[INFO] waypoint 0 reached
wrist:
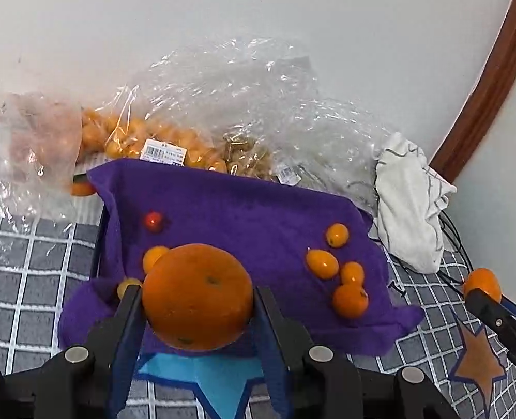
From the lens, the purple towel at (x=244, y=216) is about 401 mm away.
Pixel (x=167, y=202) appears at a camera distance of 364 mm.
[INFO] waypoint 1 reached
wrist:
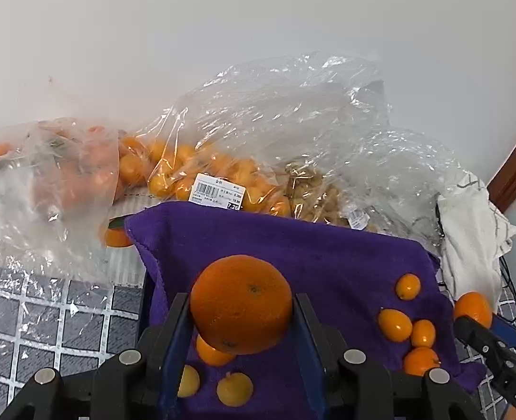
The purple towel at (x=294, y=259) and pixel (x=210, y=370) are 149 mm apart.
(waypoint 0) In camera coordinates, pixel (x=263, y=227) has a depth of 400 mm.
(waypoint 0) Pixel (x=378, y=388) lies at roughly 71 mm from the camera.
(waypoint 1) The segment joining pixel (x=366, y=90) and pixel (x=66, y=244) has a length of 399 mm.
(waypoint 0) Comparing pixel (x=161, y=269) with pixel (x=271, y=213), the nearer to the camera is pixel (x=161, y=269).
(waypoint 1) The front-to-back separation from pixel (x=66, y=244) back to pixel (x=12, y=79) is 35 mm.
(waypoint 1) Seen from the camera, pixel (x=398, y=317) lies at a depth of 267 mm.
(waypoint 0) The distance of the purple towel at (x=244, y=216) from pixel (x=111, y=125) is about 217 mm.
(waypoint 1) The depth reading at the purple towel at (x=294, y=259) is 312 mm.
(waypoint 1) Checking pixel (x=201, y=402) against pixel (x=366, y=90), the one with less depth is pixel (x=201, y=402).
